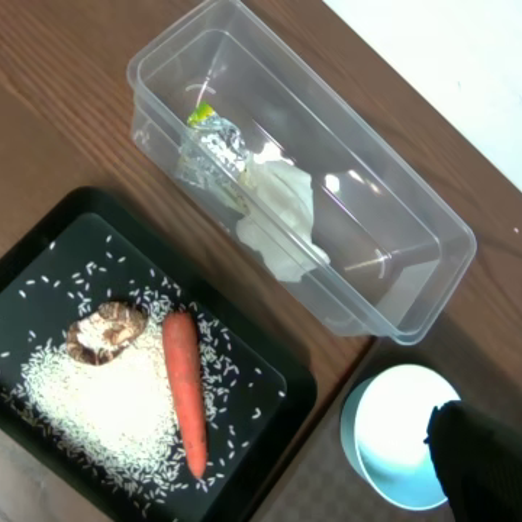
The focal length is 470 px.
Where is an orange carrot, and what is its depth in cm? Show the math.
Location: (181, 347)
Endpoints: (176, 312), (197, 477)
Apparent size = √((197 − 176)² + (477 − 312)²) = 166 px
Actual size ≈ 13.5 cm
Distance = focal length × actual size ÷ apparent size = 470 × 13.5 ÷ 166 = 38.2 cm
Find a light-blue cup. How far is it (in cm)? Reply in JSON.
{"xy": [390, 403], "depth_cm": 45.2}
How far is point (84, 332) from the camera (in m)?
0.378
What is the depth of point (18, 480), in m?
0.359
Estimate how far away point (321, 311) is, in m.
0.443
